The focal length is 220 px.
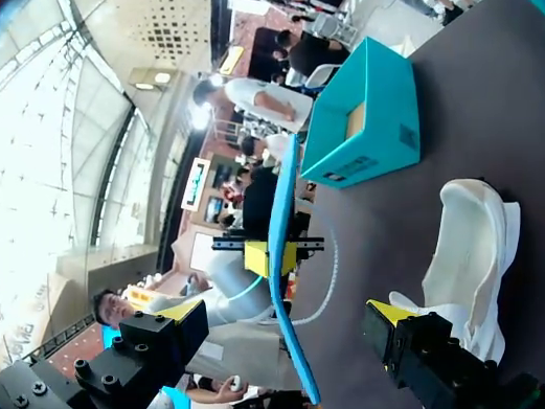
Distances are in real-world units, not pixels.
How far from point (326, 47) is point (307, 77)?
364 mm

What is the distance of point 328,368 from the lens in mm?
449

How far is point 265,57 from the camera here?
5095mm

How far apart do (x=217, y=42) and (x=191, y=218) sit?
550.0 centimetres

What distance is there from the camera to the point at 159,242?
6707 millimetres

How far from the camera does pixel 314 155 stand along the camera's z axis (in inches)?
27.59

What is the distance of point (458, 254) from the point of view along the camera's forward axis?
7.33 inches

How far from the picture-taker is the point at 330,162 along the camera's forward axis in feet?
1.643

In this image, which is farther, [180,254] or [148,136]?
[180,254]

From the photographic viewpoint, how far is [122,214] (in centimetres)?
535.6

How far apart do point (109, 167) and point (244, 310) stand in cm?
608.6

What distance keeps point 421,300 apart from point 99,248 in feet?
21.118

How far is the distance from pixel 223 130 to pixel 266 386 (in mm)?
6905

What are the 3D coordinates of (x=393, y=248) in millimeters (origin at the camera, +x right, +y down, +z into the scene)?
(239, 83, 381)

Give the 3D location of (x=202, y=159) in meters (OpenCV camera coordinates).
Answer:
(-2.283, -1.487, 6.847)

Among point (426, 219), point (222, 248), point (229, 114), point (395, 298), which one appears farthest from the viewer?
point (229, 114)

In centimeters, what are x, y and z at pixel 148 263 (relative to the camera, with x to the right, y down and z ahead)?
(-415.9, 183.6, 628.6)

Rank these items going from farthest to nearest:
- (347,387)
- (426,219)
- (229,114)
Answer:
(229,114) > (347,387) > (426,219)

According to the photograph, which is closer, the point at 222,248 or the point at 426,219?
the point at 222,248

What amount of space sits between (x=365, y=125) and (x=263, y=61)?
6233 millimetres

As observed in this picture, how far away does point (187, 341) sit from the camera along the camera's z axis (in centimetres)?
7.8

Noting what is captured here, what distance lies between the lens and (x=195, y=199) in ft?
22.518

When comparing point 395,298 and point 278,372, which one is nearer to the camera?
point 395,298
